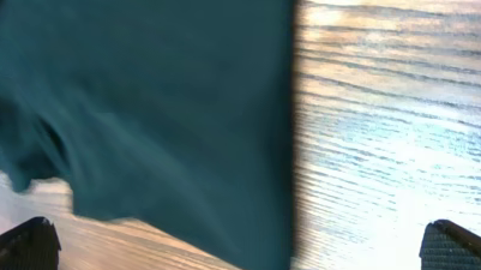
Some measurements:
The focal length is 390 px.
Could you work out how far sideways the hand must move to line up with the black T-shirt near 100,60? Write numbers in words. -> Left by nine centimetres.
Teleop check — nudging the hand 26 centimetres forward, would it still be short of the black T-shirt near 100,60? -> No.
